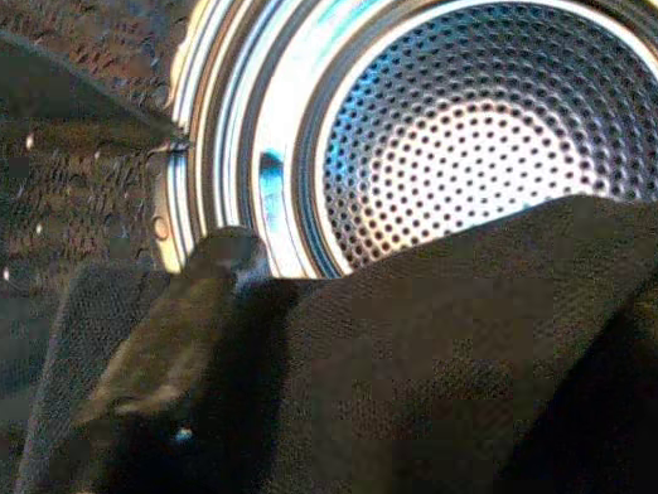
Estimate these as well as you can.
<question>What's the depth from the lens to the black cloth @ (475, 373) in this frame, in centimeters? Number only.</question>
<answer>6.2</answer>
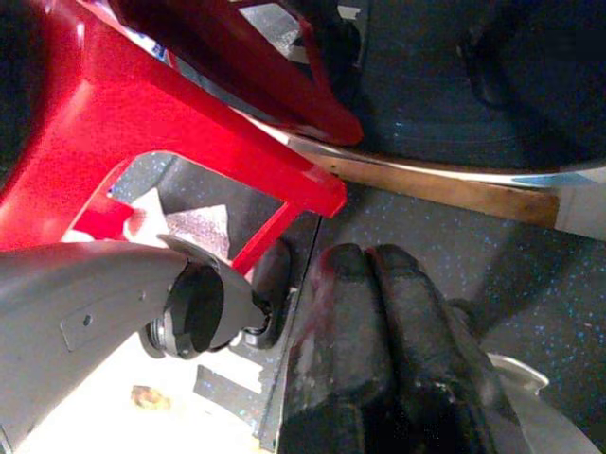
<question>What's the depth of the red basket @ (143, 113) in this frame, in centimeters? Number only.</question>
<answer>27.0</answer>
